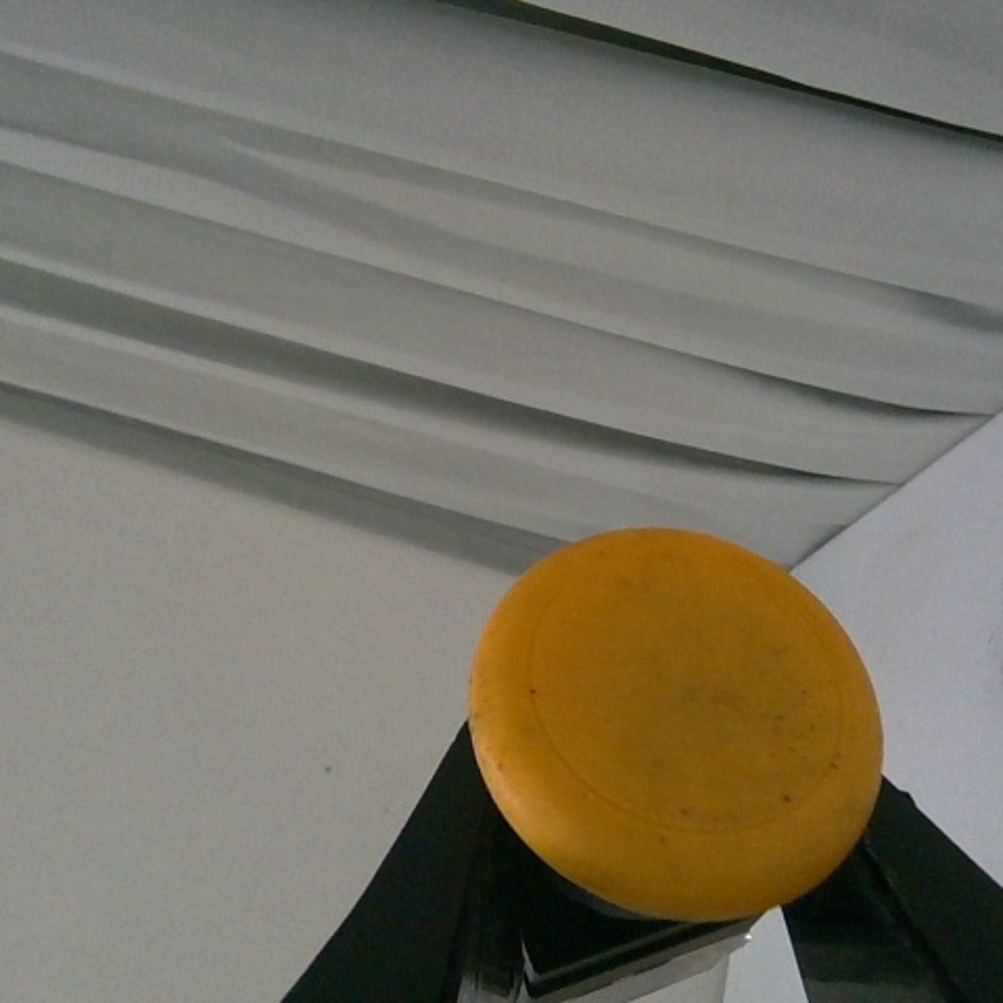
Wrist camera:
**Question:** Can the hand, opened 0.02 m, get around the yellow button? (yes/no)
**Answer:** No.

